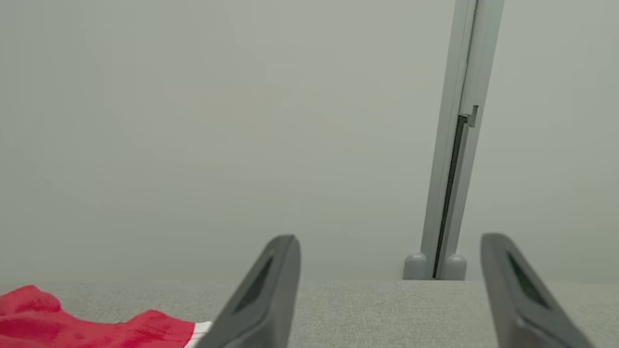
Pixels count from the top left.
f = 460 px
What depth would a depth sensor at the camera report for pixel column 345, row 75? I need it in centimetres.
67.8 cm
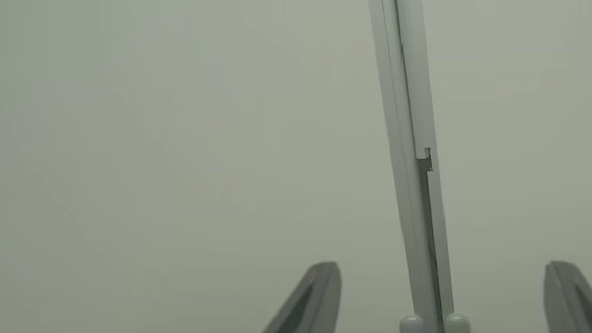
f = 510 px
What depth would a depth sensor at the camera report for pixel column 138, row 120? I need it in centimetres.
85.1 cm
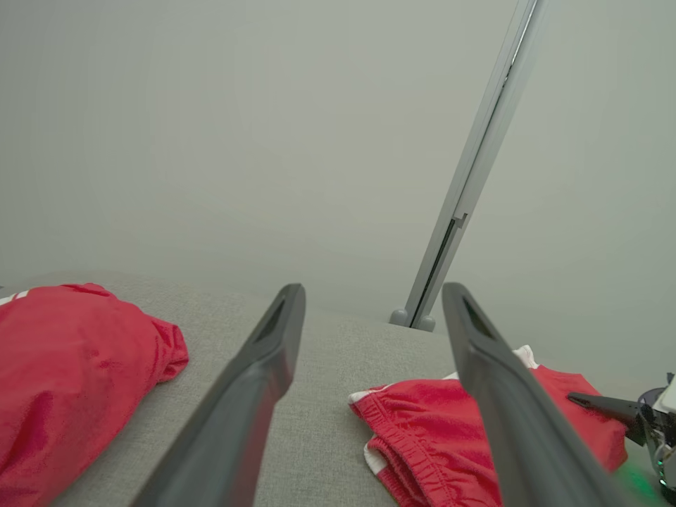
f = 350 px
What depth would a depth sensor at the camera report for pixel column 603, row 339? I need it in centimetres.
80.8 cm
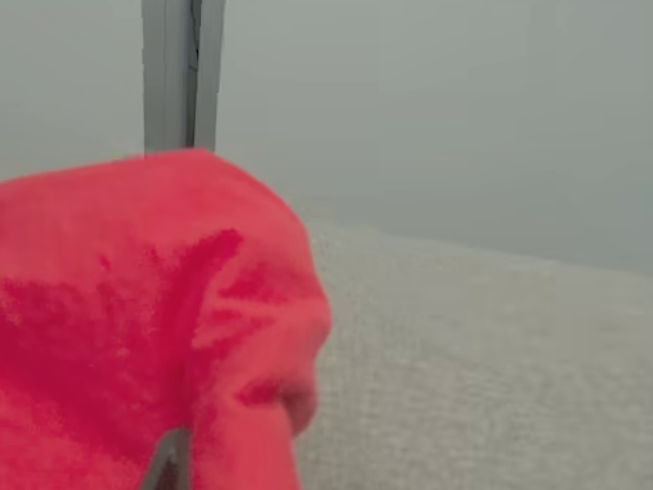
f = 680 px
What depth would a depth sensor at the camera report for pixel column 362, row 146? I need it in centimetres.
59.8 cm
